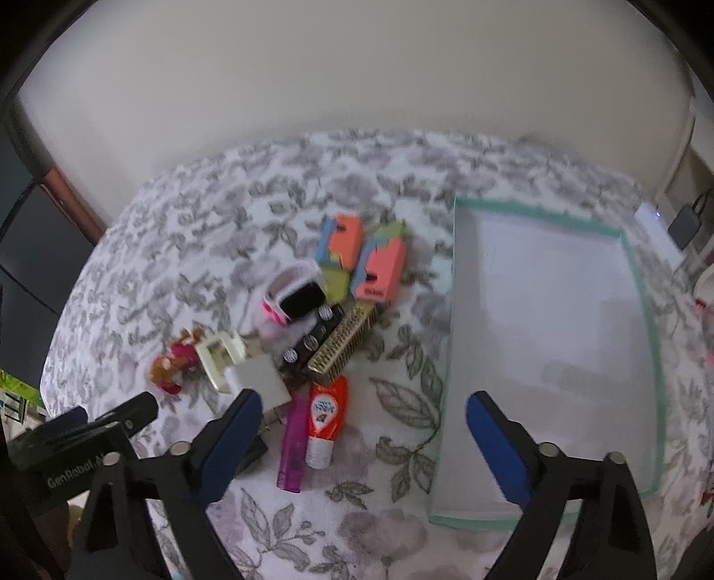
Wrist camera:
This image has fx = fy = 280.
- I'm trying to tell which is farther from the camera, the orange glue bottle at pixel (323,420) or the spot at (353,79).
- the spot at (353,79)
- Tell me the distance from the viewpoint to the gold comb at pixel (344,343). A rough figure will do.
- ~20cm
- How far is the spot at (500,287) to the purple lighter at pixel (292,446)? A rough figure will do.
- ~22cm
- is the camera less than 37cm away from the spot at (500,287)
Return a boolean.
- true
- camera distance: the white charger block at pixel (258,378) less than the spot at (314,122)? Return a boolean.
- true
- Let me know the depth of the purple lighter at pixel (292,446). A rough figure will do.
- ~19cm
